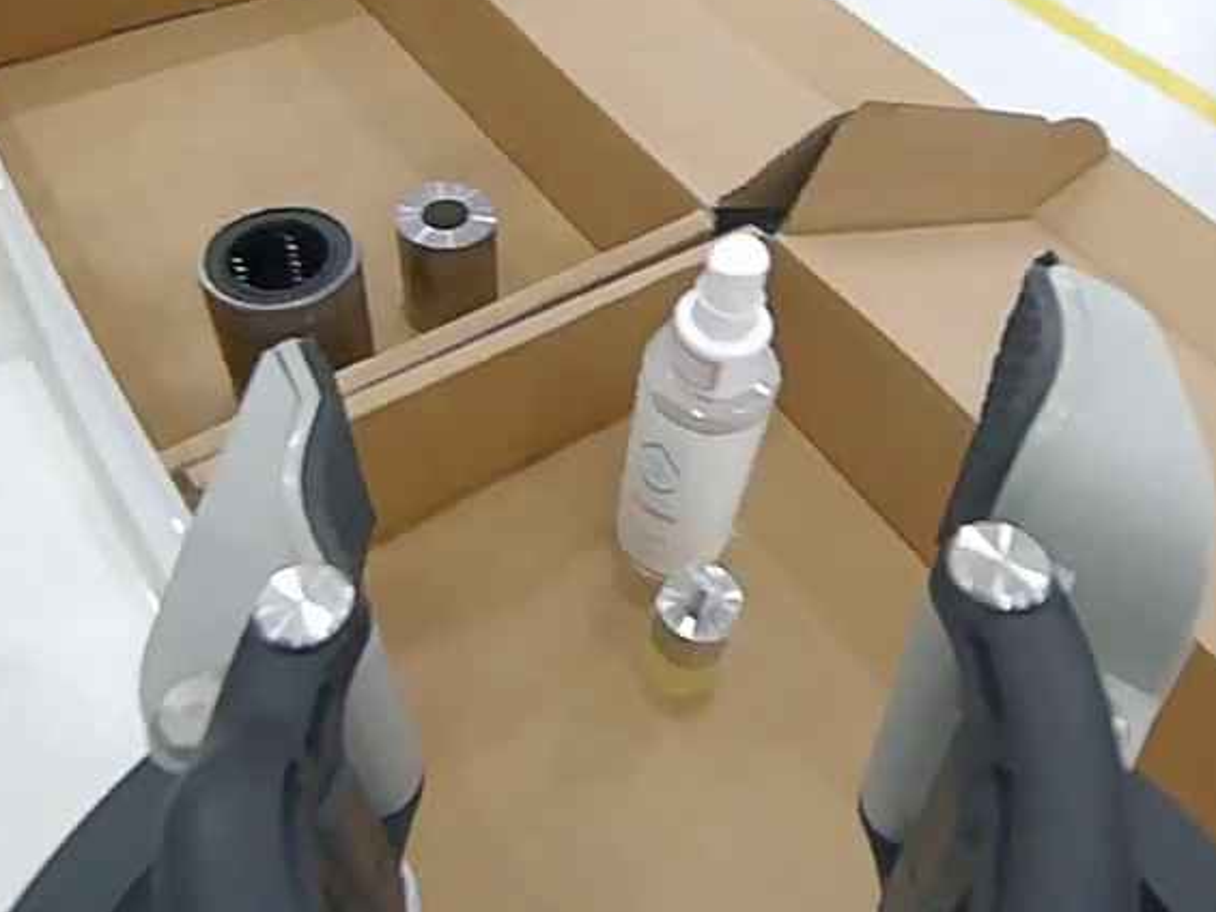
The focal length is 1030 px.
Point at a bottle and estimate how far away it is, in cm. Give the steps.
Location: (707, 381)
Edges: (638, 391), (769, 417)
Apparent size = sqrt((769 - 638)**2 + (417 - 391)**2) = 134 px
Physical size ~ 3.8 cm
Depth = focal length * physical size / apparent size = 1030 * 3.8 / 134 = 29.2 cm
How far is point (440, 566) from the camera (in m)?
0.35
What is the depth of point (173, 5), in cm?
52.0
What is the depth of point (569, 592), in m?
0.35
